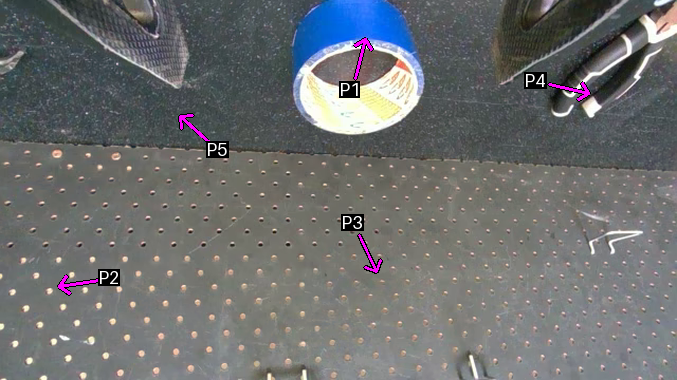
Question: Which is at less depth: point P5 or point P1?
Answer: point P1

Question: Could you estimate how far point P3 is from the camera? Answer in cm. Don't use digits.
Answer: thirty-four centimetres

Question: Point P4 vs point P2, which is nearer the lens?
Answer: point P2

